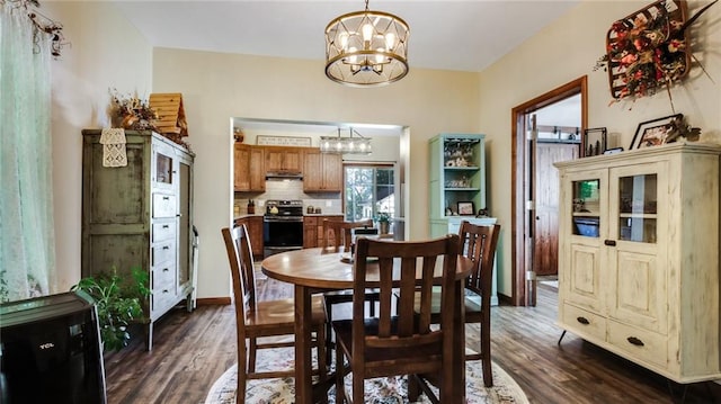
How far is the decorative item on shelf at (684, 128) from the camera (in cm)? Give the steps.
Edge pixels: (665, 128), (700, 128)
Actual size ~ 20.3 cm
Apparent size = 700 - 665 = 35 px
Focal length ~ 350 px
Depth = focal length * actual size / apparent size = 350 * 20.3 / 35 = 203.0 cm
